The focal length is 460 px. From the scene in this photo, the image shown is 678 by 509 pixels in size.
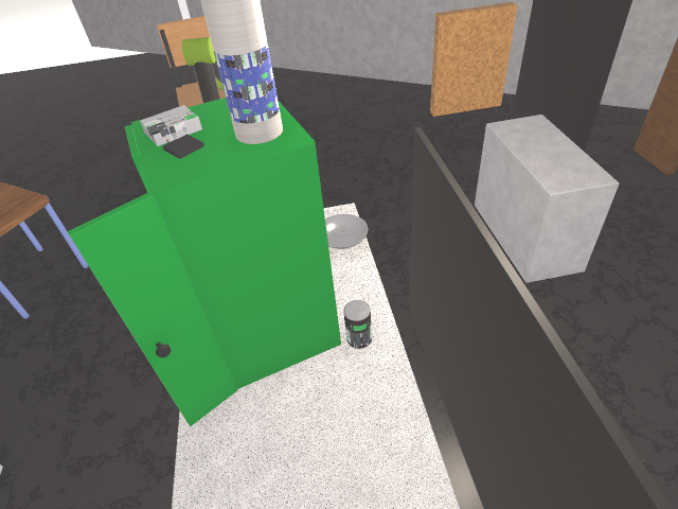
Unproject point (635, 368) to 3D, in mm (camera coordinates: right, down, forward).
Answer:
(1170, 450, 1830)

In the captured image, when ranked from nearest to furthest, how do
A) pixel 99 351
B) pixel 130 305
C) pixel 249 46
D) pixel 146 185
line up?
pixel 249 46 → pixel 130 305 → pixel 146 185 → pixel 99 351

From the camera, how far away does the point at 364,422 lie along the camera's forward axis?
41.22 inches

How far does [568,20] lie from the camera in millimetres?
2335

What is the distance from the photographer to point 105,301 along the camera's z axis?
92.06 inches

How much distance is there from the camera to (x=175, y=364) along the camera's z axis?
943 millimetres

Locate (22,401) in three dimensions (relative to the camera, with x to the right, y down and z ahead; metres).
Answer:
(-1.331, 0.618, 1.950)

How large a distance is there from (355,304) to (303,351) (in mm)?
176

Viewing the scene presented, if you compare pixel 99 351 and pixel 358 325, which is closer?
pixel 358 325

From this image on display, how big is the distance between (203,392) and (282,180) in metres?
0.54

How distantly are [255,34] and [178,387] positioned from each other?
709mm

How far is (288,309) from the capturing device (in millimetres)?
1039

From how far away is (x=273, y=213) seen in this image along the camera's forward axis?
2.829ft

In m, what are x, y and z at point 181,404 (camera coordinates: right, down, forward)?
(-0.345, 0.328, 1.014)

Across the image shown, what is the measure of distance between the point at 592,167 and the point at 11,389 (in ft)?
8.74

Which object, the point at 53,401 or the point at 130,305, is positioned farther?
the point at 53,401

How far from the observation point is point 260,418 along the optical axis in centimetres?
107.5

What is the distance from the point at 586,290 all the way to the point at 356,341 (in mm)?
1466

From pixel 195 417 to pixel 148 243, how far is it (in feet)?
1.62

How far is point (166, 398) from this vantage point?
6.248ft

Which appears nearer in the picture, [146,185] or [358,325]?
[146,185]

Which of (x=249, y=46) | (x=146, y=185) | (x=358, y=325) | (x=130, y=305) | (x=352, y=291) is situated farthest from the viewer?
(x=352, y=291)

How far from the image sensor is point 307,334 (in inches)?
44.24
